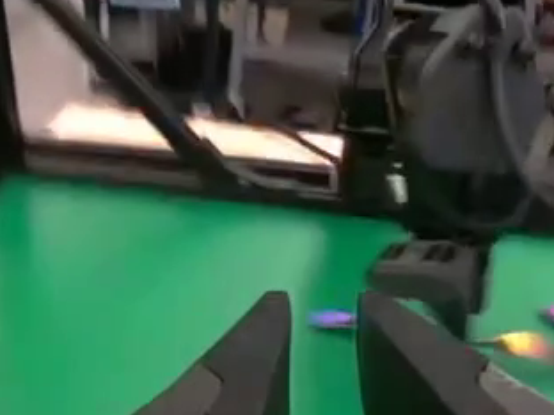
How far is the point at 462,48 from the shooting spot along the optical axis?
10.40 inches

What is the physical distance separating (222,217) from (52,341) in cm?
20.0

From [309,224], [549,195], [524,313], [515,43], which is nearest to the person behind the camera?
[515,43]

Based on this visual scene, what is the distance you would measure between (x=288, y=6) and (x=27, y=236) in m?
2.648

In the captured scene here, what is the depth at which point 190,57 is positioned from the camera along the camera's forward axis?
8.862 feet

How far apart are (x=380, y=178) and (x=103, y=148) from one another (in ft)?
0.931

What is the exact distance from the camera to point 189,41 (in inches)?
104.58

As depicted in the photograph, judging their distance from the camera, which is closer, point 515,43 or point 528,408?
point 528,408

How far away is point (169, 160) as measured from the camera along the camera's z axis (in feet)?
1.929

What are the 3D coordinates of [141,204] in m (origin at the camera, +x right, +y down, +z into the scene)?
(-0.129, -0.003, 0.542)

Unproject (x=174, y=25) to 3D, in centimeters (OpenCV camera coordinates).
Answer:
(-46.5, -82.6, 260.7)

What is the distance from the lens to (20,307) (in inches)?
16.16

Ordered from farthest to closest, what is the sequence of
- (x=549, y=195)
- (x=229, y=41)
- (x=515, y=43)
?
(x=229, y=41), (x=549, y=195), (x=515, y=43)

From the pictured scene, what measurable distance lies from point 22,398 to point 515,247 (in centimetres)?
43.6

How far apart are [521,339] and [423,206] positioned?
14.0cm

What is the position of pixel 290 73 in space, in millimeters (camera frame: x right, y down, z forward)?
(66, -688, 2961)

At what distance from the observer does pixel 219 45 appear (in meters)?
2.705

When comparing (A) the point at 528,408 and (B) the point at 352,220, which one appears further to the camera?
(B) the point at 352,220

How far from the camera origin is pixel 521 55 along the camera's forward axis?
26.6cm

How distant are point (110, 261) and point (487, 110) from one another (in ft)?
1.042

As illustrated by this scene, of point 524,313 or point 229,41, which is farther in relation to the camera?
point 229,41

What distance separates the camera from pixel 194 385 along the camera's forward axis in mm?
67

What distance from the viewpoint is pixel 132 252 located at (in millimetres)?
479
